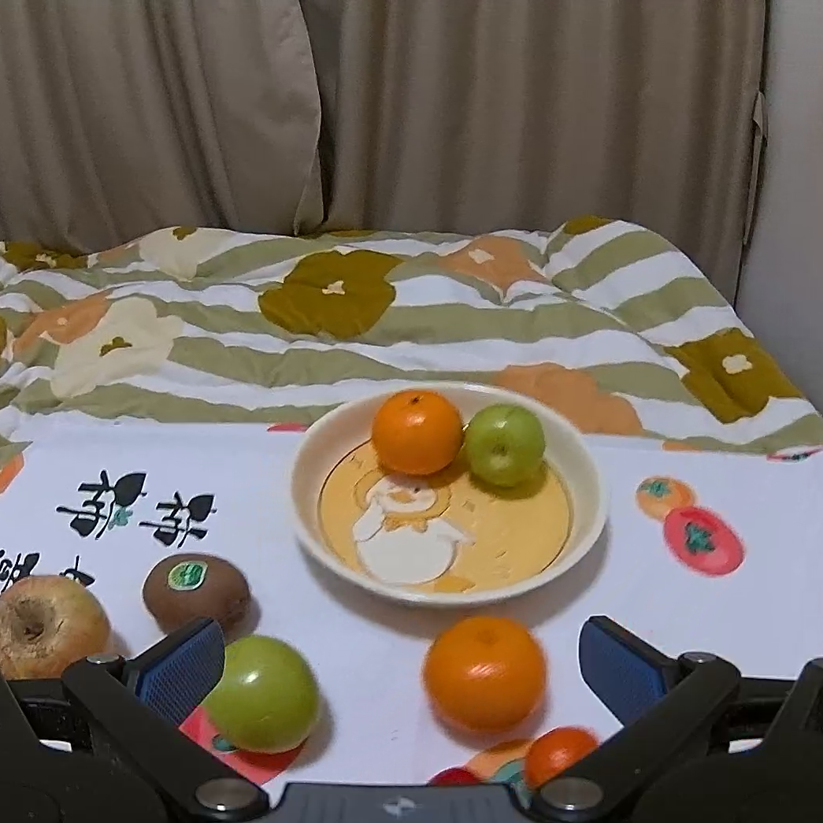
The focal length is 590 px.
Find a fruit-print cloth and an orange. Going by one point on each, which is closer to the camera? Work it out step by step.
Fruit-print cloth: at (788, 563), depth: about 33.5 cm
Orange: at (487, 666), depth: about 25.1 cm
Comparison: 25.1 < 33.5
Answer: orange
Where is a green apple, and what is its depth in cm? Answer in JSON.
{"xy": [263, 706], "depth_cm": 23.9}
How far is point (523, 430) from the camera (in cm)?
36.6
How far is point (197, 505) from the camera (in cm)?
39.6
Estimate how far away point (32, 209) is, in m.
1.305
